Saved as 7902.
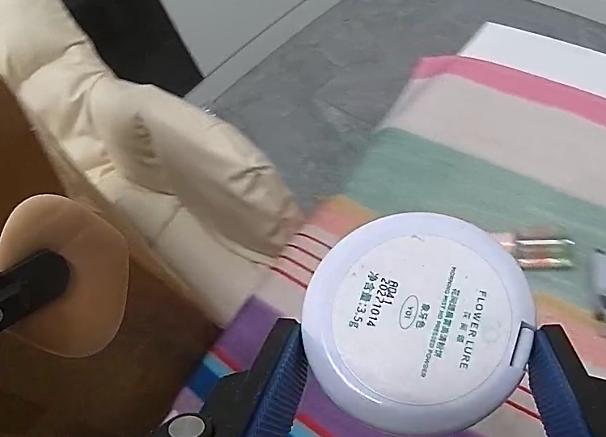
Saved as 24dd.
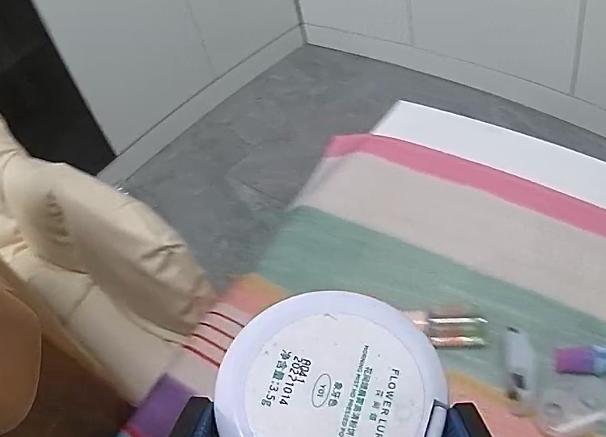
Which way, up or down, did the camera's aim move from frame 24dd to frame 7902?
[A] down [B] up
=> A
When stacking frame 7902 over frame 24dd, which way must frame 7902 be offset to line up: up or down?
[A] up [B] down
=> B
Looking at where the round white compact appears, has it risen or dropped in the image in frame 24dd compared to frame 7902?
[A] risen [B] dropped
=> B
